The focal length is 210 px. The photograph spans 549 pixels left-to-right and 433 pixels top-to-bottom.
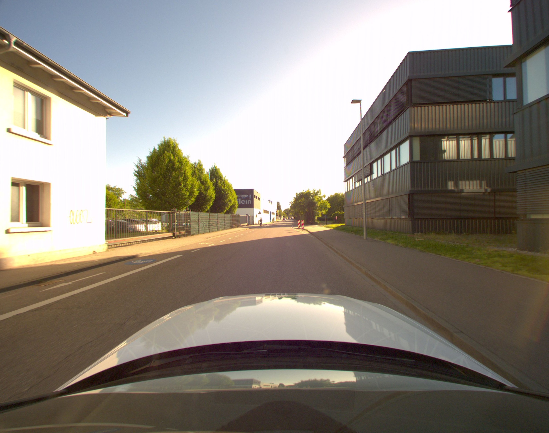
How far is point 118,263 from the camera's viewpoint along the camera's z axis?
7738mm

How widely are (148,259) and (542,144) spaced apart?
13636mm

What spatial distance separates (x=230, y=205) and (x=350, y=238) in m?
17.4

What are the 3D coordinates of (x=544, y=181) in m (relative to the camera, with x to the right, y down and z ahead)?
(7.60, -0.96, 5.86)

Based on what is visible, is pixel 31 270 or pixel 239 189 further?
pixel 239 189

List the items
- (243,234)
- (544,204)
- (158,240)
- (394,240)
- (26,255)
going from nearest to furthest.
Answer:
(544,204) → (26,255) → (394,240) → (158,240) → (243,234)

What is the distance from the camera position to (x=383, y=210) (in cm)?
1645

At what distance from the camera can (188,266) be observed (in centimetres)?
682

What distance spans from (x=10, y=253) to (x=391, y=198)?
1882 cm

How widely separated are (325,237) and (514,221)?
9.47 m

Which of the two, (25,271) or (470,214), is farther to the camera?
(470,214)

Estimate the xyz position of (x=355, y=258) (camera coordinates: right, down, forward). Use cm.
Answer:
(270, 150, 718)

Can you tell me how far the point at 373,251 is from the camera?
8.38m

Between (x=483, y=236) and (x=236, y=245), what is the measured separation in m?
13.4

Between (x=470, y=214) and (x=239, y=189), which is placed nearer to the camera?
(x=470, y=214)

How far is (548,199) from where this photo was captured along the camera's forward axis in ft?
19.1

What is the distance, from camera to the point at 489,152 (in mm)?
12538

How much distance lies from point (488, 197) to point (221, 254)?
51.5ft

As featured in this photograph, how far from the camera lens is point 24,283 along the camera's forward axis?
5073 mm

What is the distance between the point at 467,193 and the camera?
12399 millimetres

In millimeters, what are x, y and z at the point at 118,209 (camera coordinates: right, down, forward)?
(-8301, -300, 10680)

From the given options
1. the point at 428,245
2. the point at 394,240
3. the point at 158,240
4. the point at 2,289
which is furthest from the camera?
the point at 158,240

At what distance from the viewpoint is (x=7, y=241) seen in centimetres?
615
